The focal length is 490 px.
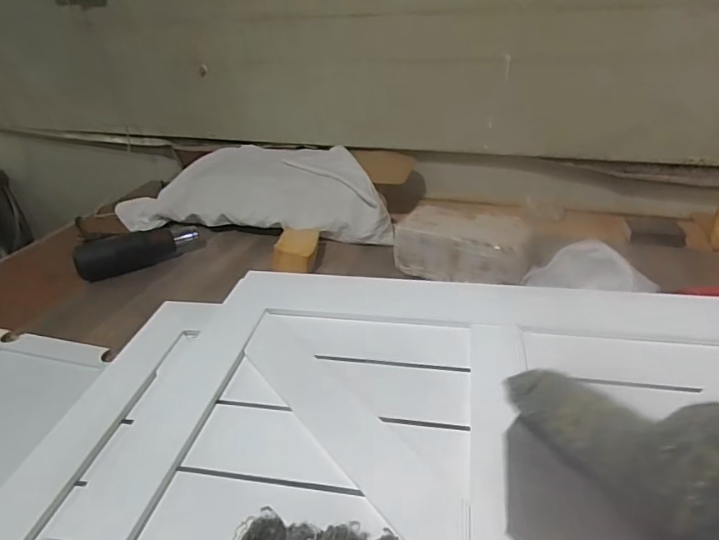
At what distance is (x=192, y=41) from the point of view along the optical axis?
135.9cm

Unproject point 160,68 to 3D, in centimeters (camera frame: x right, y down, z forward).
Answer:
(-57.0, -57.6, 143.2)

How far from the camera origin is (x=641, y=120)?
42.41 inches

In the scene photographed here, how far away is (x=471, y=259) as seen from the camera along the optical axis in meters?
0.85

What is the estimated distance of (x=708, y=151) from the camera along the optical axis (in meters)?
1.06

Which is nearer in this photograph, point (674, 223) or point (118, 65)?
point (674, 223)

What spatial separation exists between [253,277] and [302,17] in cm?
95.7

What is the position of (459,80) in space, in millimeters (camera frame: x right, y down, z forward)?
(234, -443, 1159)

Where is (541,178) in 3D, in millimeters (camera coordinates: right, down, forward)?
(435, -217, 1174)

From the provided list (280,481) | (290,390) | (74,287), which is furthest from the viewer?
(74,287)

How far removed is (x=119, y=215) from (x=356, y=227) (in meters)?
0.61

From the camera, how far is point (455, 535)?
0.736ft

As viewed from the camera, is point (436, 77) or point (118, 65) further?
point (118, 65)

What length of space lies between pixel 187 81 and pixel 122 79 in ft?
0.76

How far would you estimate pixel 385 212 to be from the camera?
3.430 feet

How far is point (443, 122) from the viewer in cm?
121.1

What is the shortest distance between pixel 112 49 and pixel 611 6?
1.31 meters

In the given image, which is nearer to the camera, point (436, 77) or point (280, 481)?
point (280, 481)

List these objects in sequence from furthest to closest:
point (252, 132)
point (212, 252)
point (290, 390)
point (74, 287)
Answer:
point (252, 132), point (212, 252), point (74, 287), point (290, 390)

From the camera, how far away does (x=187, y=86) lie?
1.43m

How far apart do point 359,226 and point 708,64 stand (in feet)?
2.56

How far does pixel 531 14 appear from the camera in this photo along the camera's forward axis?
1.05 m

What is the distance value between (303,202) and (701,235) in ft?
2.74
